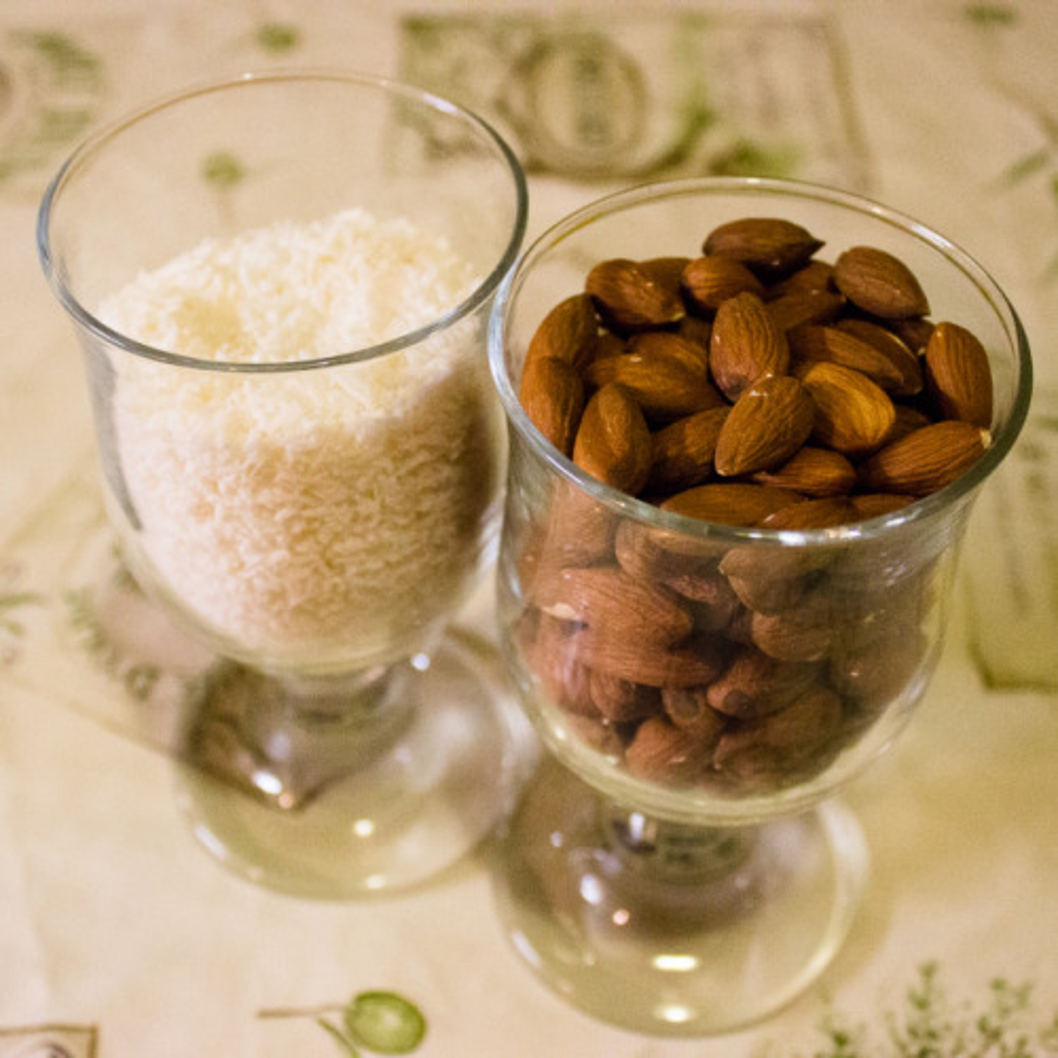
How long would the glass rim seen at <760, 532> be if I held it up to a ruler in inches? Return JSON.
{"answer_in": 3}

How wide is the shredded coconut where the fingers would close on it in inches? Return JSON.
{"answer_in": 3}

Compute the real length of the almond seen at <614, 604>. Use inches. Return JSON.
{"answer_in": 1}

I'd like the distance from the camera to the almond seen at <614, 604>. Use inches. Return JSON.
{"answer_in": 11}

